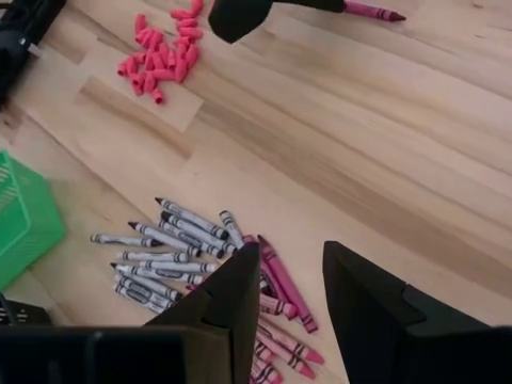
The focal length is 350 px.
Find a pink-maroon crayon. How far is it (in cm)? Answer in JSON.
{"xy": [270, 257], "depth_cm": 29.8}
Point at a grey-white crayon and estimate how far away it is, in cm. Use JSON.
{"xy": [169, 206], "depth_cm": 34.7}
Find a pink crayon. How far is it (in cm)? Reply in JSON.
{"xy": [293, 362], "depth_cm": 27.2}
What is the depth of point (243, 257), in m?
0.091
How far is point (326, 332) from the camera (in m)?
0.275
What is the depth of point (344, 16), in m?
0.337
